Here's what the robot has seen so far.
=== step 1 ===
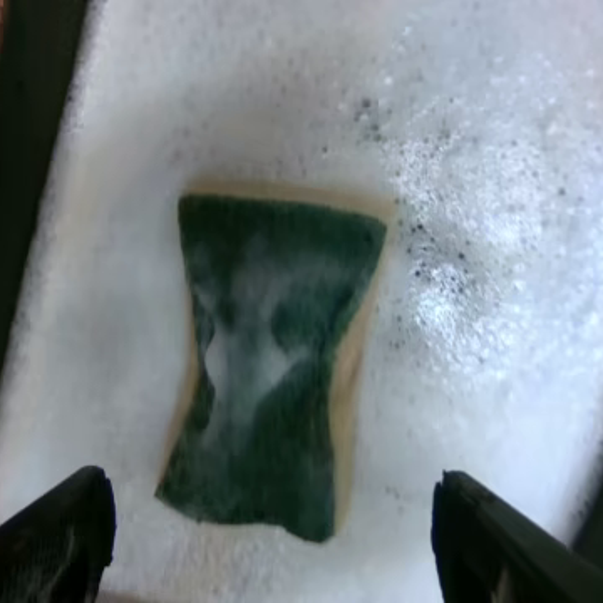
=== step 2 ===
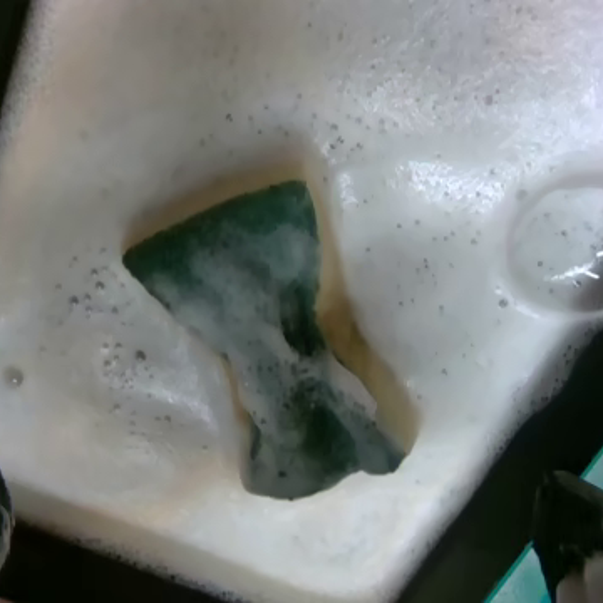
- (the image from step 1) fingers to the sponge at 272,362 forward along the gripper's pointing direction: 5 centimeters.
